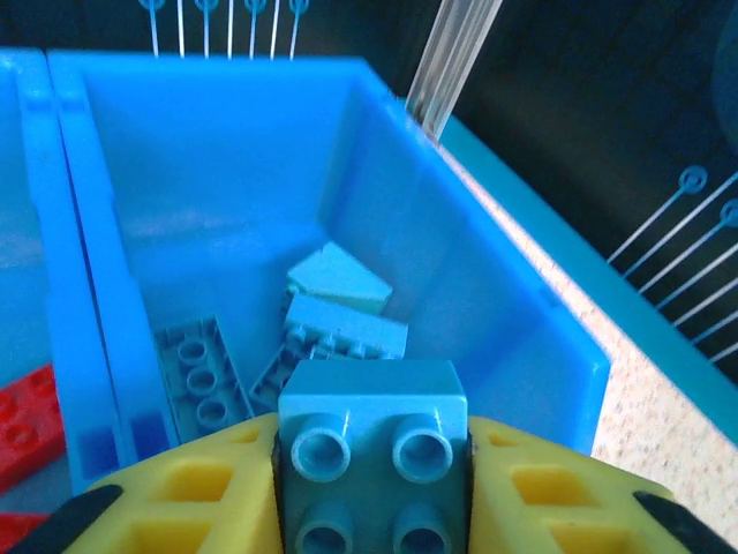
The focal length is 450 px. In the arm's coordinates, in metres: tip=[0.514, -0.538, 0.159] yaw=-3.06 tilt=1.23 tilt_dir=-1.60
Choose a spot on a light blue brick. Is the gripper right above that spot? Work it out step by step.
Light blue brick: at (374, 444)
Going straight down, the gripper lands at: (375, 441)
Gap right in the picture ≈ -0.006 m
Gap up in the picture ≈ -0.008 m
Picture right, in the arm's axes = (cos(yaw), sin(yaw)) = (cos(-3.06), sin(-3.06)) = (-0.997, -0.082)
Picture up, in the arm's axes = (-sin(yaw), cos(yaw)) = (0.082, -0.997)
Move = gap right · picture right + gap up · picture up = -0.006 · (-0.997, -0.082) + (-0.008) · (0.082, -0.997) = (0.005, 0.008) m
Goal = tip + move = (0.514, -0.538) + (0.005, 0.008) = (0.519, -0.530) m
Length of the move = √(0.005² + 0.008²) = 0.009 m
Lined up (within 0.02 m)? 0.009 < 0.02, so yes
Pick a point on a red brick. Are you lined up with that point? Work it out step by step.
Red brick: at (23, 421)
Going straight down, the gripper lands at: (375, 441)
Gap right in the picture ≈ -0.111 m
Gap up in the picture ≈ 0.037 m
Picture right, in the arm's axes = (cos(yaw), sin(yaw)) = (cos(-3.06), sin(-3.06)) = (-0.997, -0.082)
Picture up, in the arm's axes = (-sin(yaw), cos(yaw)) = (0.082, -0.997)
Move = gap right · picture right + gap up · picture up = -0.111 · (-0.997, -0.082) + 0.037 · (0.082, -0.997) = (0.114, -0.028) m
Goal = tip + move = (0.514, -0.538) + (0.114, -0.028) = (0.628, -0.566) m
Length of the move = √(0.114² + (-0.028)²) = 0.117 m
Lined up (within 0.02 m)? 0.117 ≥ 0.02, so no
